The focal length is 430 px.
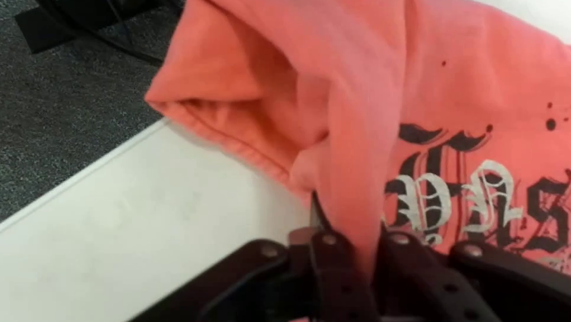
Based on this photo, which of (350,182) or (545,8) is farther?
(545,8)

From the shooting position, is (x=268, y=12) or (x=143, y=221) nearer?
(x=268, y=12)

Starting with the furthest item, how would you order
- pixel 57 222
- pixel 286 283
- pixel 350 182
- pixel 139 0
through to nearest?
1. pixel 139 0
2. pixel 57 222
3. pixel 350 182
4. pixel 286 283

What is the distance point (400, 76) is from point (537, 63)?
7.4cm

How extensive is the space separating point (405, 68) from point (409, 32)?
0.014m

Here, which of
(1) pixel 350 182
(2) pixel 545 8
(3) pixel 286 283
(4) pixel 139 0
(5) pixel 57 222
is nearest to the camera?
(3) pixel 286 283

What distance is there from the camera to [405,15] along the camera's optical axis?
0.575 ft

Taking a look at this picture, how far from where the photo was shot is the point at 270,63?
17.1 centimetres

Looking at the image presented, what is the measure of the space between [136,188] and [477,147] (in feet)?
0.480

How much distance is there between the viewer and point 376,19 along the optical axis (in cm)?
16.6

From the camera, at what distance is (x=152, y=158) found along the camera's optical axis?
0.594 ft

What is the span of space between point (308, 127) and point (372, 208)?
43 mm

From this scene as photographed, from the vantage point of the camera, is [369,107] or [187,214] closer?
[369,107]

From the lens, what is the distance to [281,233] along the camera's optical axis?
196mm

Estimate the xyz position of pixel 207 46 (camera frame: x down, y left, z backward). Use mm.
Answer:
(-44, 30, -164)

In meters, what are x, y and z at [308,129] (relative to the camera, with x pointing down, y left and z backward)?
(-0.012, -0.009, -0.167)

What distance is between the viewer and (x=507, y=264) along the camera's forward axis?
0.384 feet

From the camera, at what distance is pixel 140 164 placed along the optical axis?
0.180 m

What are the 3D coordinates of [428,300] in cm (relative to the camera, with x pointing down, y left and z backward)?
(3.0, -3.1, -9.6)

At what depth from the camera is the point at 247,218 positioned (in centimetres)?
19.2

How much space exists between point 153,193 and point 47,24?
0.716m

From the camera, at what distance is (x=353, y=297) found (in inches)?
3.75

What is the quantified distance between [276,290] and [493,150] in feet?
0.408
